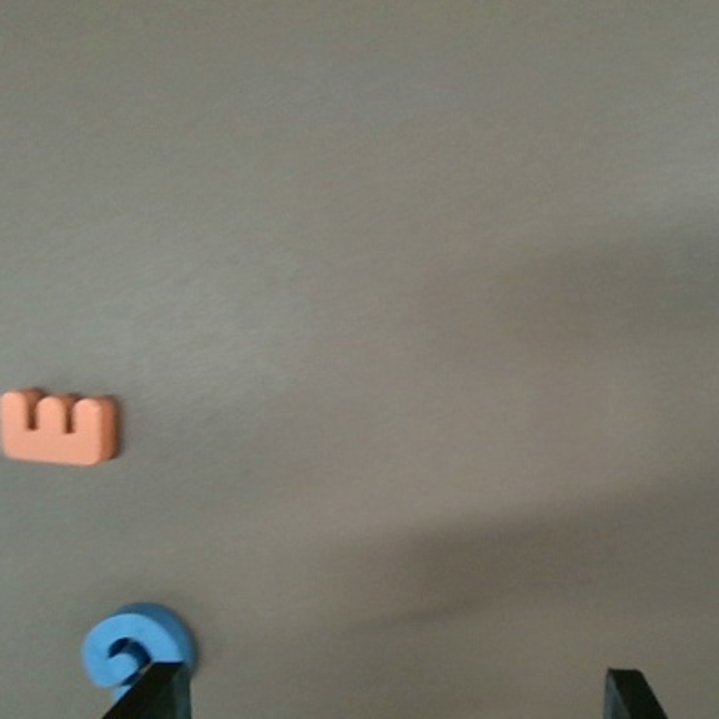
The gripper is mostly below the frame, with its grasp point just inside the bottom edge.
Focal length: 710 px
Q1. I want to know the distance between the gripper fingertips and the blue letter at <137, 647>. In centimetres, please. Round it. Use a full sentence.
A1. Measured at the fingertips, my distance to the blue letter at <137, 647> is 11 cm.

